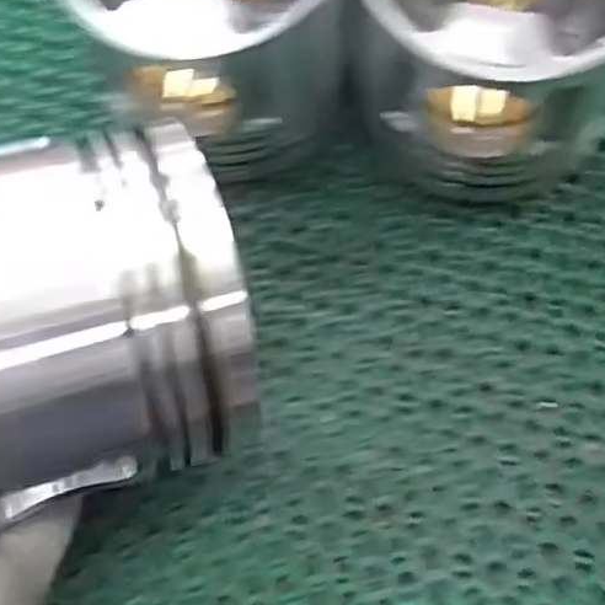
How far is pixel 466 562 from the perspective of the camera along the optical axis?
27.5 cm

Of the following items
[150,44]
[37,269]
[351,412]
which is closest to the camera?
[37,269]

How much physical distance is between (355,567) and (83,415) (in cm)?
11.6

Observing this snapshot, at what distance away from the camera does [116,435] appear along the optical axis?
0.743 feet

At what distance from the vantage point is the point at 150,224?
0.206 metres

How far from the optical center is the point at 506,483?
284 mm

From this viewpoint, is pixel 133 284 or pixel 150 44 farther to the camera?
pixel 150 44

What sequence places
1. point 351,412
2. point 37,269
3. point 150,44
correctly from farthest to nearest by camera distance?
point 351,412 > point 150,44 > point 37,269

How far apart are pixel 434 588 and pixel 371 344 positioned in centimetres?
9.1

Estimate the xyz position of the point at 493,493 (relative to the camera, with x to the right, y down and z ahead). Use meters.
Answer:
(0.071, 0.070, 0.283)

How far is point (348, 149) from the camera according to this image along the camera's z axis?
1.106 ft

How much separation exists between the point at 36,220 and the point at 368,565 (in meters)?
0.166

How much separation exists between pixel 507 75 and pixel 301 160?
4.43 inches

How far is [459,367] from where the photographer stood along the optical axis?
30.0cm

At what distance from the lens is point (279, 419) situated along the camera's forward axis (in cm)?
29.6

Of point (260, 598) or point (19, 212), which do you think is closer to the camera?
point (19, 212)

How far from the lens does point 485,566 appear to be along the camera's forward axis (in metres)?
0.274

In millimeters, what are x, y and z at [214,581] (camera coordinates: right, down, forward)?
(-31, 98, 279)

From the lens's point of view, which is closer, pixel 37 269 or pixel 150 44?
pixel 37 269

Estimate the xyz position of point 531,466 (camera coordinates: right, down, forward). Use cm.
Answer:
(8.6, 6.1, 28.5)

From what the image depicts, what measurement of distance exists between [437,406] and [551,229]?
92 mm

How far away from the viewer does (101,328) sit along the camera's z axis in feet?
0.658

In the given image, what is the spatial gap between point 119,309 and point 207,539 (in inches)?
4.68
